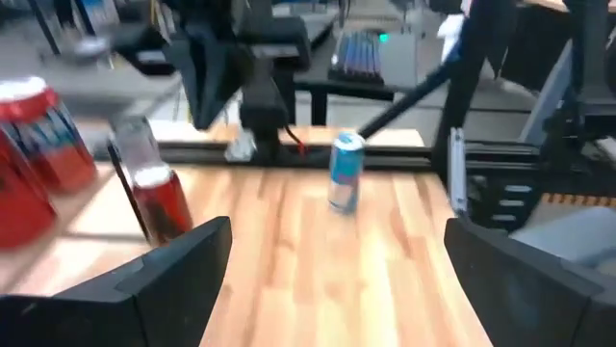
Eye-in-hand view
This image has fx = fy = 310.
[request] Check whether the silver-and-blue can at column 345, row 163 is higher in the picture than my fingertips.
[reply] yep
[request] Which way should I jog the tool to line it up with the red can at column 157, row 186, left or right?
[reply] left
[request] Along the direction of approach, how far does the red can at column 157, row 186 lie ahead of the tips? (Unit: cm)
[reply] 30 centimetres
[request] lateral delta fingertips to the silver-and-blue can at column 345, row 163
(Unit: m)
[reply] 0.04 metres right
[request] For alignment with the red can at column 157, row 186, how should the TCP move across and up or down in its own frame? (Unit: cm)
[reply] 22 centimetres left; 10 centimetres down
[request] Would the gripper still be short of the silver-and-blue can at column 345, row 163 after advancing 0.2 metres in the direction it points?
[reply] yep
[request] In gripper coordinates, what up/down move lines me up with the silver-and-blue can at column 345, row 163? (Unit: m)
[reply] 0.09 metres down
